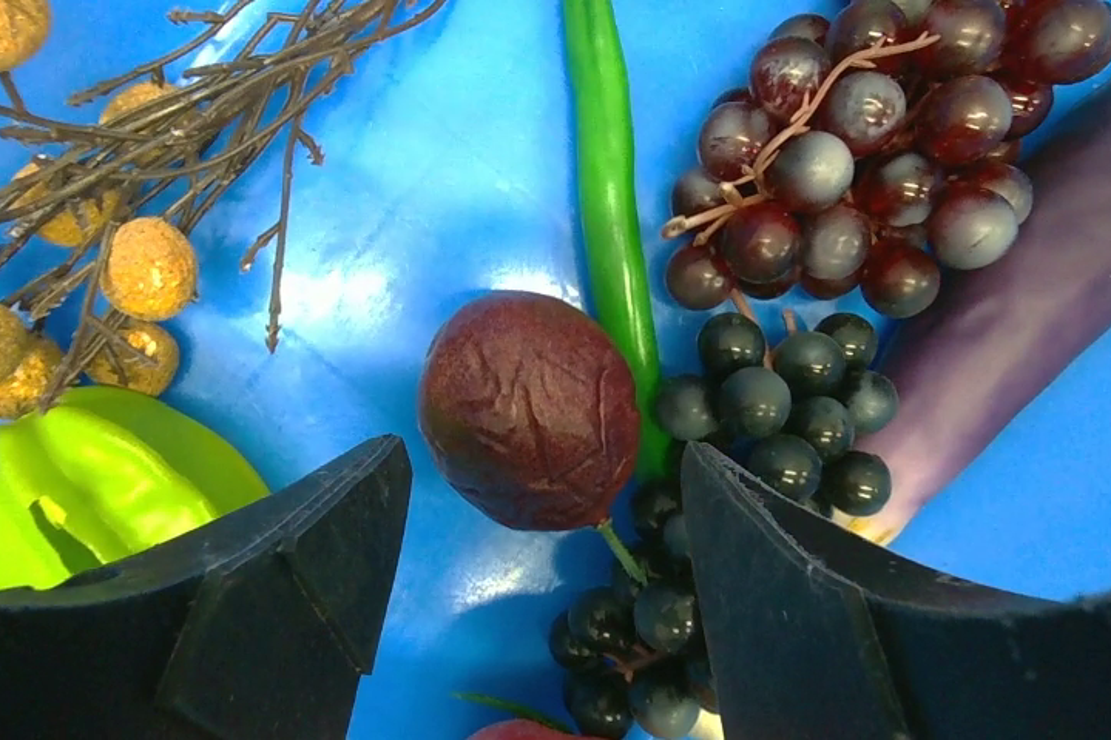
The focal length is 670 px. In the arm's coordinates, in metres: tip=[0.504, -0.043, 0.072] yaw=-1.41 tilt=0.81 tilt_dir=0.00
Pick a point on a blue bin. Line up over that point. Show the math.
Blue bin: at (432, 216)
Going straight down, the gripper lands at: (540, 449)
Gap right in the image ≈ -0.025 m
Gap up in the image ≈ 0.058 m
Image right, in the arm's axes = (cos(yaw), sin(yaw)) = (cos(-1.41), sin(-1.41)) = (0.160, -0.987)
Image up, in the arm's axes = (-sin(yaw), cos(yaw)) = (0.987, 0.160)
Move = gap right × image right + gap up × image up = -0.025 × (0.160, -0.987) + 0.058 × (0.987, 0.160) = (0.053, 0.034) m
Goal = tip + move = (0.504, -0.043) + (0.053, 0.034) = (0.557, -0.009) m
Distance to move = √(0.053² + 0.034²) = 0.063 m
Already lined up (within 0.02 m)? 0.063 ≥ 0.02, so no
